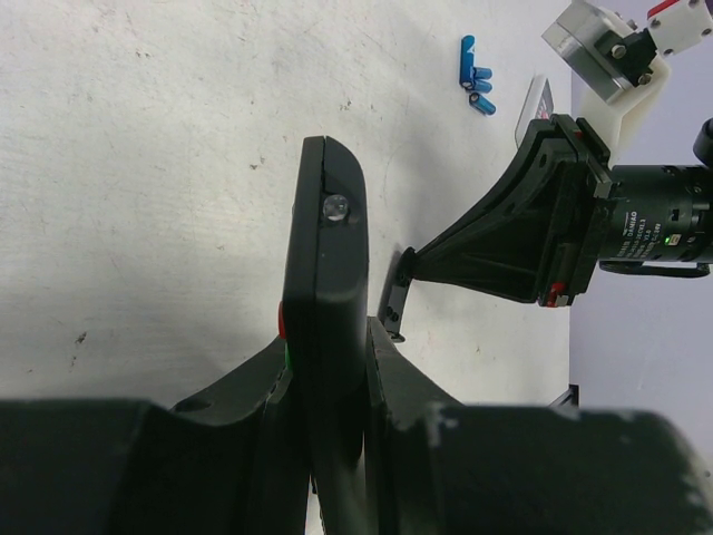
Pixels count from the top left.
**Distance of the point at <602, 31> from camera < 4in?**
No

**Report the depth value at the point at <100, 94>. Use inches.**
5.6in

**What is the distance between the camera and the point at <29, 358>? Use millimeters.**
127mm

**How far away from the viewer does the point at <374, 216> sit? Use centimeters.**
27.1cm

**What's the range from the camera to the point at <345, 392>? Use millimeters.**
81mm

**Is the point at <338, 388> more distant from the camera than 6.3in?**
No

